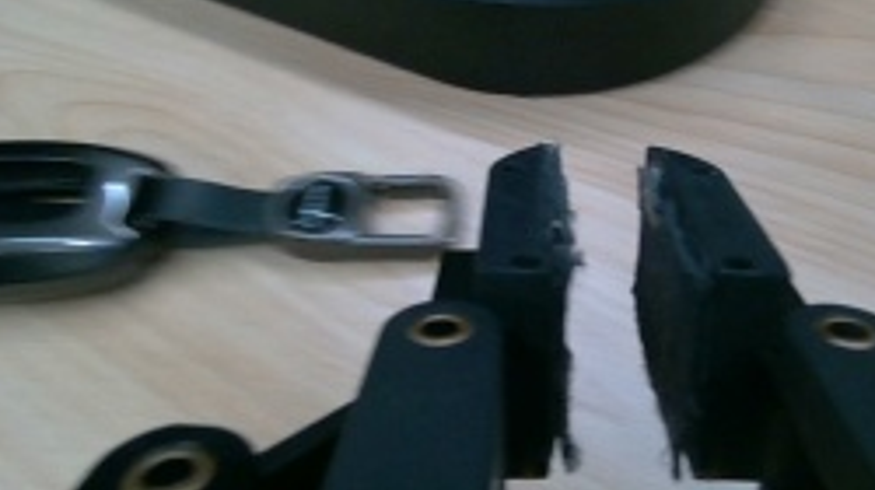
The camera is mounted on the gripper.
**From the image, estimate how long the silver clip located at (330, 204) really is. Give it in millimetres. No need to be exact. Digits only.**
41

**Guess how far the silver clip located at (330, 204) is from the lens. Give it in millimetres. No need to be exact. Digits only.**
174

